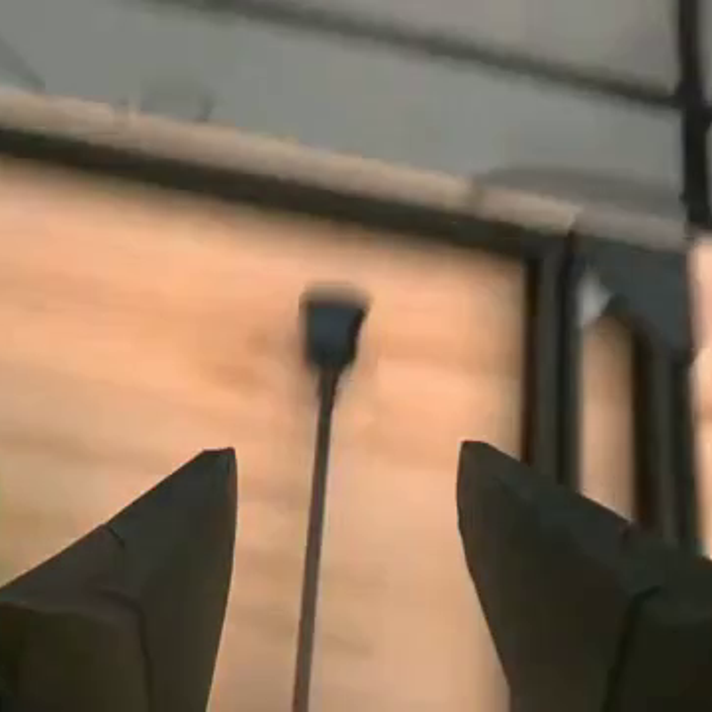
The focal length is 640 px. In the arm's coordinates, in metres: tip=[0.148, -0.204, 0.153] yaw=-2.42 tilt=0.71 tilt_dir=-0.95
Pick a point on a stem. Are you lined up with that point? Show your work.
Stem: pixel (315, 534)
Where the gripper would land, going straight down: (286, 542)
Error right in the picture ≈ 0.013 m
Error up in the picture ≈ 0.004 m
Picture right, in the arm's axes = (cos(yaw), sin(yaw)) = (cos(-2.42), sin(-2.42)) = (-0.751, -0.661)
Picture up, in the arm's axes = (-sin(yaw), cos(yaw)) = (0.661, -0.751)
Move = error right · picture right + error up · picture up = 0.013 · (-0.751, -0.661) + 0.004 · (0.661, -0.751) = (-0.007, -0.012) m
New position = tip + move = (0.148, -0.204) + (-0.007, -0.012) = (0.141, -0.216) m
Distance to move = √((-0.007)² + (-0.012)²) = 0.014 m
Lined up (within 0.02 m)? 0.014 < 0.02, so yes
